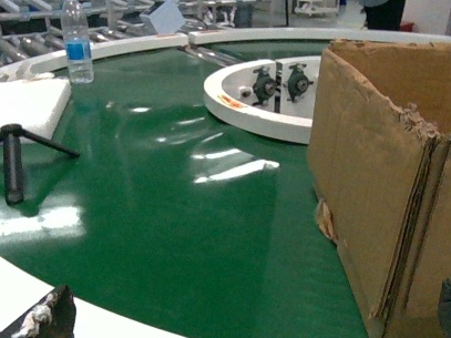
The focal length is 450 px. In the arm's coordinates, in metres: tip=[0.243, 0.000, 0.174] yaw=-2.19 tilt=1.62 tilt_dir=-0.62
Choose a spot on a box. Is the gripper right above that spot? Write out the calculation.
Box: at (438, 145)
Where the gripper would land: below the image
Offset right in the image ~ 0.121 m
Offset up in the image ~ 0.171 m
Image right, in the arm's axes = (cos(yaw), sin(yaw)) = (cos(-2.19), sin(-2.19)) = (-0.580, -0.814)
Image up, in the arm's axes = (-sin(yaw), cos(yaw)) = (0.814, -0.580)
Move = offset right * image right + offset up * image up = 0.121 * (-0.580, -0.814) + 0.171 * (0.814, -0.580) = (0.069, -0.198) m
Target = tip + move = (0.243, 0.000) + (0.069, -0.198) = (0.312, -0.198) m
Length of the move = sqrt(0.069**2 + (-0.198)**2) = 0.210 m
Lined up (within 0.02 m)? 0.210 >= 0.02, so no
